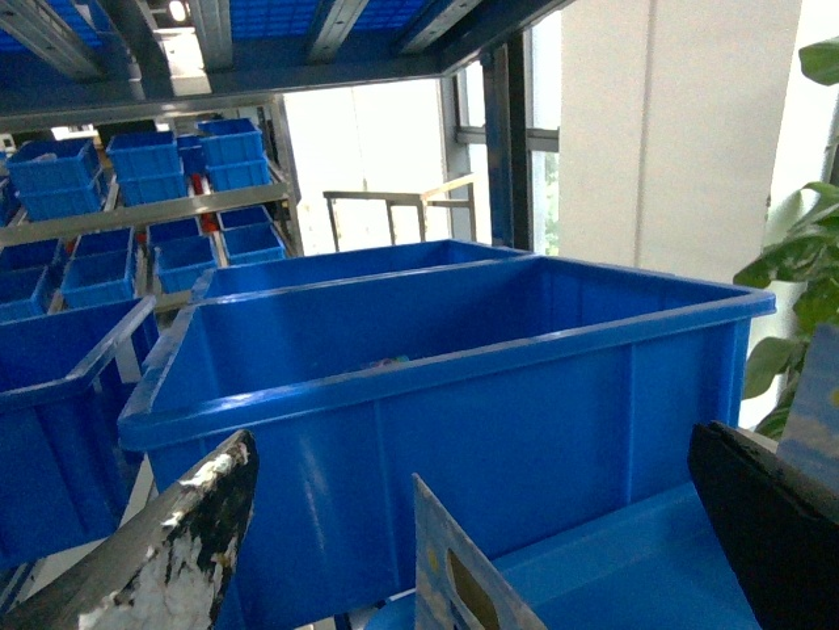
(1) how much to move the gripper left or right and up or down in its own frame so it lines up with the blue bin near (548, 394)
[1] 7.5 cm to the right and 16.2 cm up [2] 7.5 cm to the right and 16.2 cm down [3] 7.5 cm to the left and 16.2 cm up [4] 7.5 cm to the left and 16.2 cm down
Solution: [2]
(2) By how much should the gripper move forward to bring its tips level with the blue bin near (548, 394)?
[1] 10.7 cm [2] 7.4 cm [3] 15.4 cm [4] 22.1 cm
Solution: [4]
